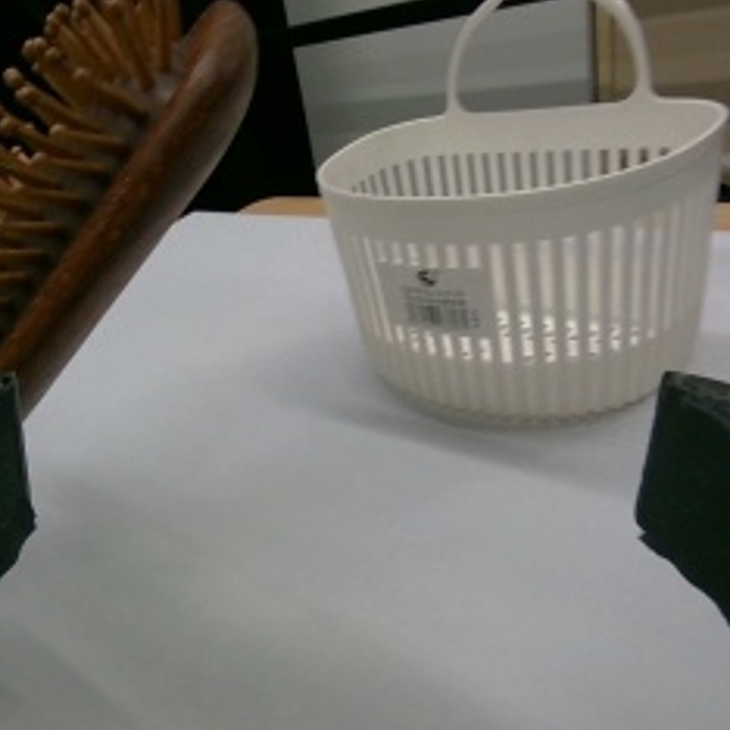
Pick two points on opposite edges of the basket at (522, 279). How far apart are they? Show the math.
Real size ~ 16.1 cm
Edges: (387, 379), (669, 97)
Size in the image = sqrt((669 - 387)**2 + (379 - 97)**2) = 399 px
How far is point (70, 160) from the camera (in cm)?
13.6
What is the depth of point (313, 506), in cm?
26.7
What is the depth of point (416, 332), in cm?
28.1
